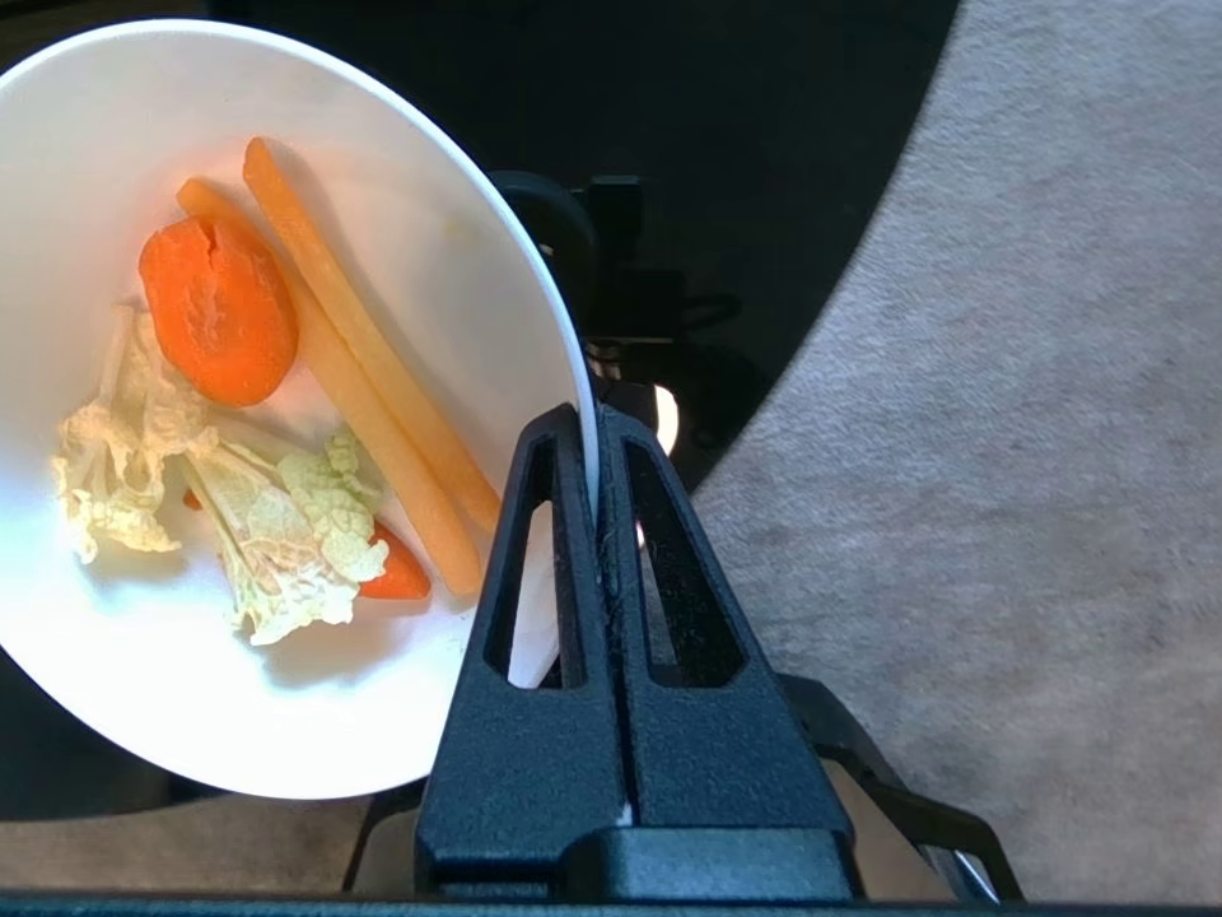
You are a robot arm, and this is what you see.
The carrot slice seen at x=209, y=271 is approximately 26 millimeters in width.
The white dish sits 133 millimeters from the camera.
